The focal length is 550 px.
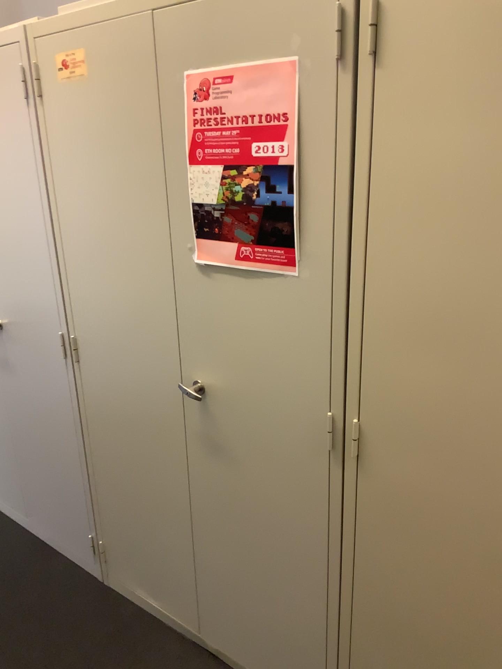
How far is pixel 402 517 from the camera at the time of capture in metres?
1.19

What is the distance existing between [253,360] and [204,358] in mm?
166

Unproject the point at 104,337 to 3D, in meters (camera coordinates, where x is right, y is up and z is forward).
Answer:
(-0.45, -0.03, 1.70)

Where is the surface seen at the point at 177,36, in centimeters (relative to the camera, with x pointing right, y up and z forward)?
(-16, 64, 122)

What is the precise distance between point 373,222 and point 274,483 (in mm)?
711

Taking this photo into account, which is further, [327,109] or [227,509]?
[227,509]

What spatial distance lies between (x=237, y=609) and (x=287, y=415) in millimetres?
720

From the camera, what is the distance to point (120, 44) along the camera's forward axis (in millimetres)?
1332

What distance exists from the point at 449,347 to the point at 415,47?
0.52m

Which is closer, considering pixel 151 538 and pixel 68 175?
pixel 68 175

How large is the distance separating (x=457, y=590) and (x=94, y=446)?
4.08 feet

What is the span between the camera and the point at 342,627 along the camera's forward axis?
139 cm

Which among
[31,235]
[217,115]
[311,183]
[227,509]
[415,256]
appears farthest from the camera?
[31,235]

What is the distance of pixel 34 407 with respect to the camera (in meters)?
2.11

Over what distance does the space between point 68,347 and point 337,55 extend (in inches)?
50.1

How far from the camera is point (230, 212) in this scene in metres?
1.24

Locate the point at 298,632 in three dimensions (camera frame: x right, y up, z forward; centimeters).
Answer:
(13, -83, 150)

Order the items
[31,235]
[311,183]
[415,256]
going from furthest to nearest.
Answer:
[31,235], [311,183], [415,256]

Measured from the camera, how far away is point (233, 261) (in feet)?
4.21

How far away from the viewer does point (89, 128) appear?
4.89ft

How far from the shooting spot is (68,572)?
2150 mm

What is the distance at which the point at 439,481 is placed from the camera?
1108 millimetres

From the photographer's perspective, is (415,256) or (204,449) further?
(204,449)
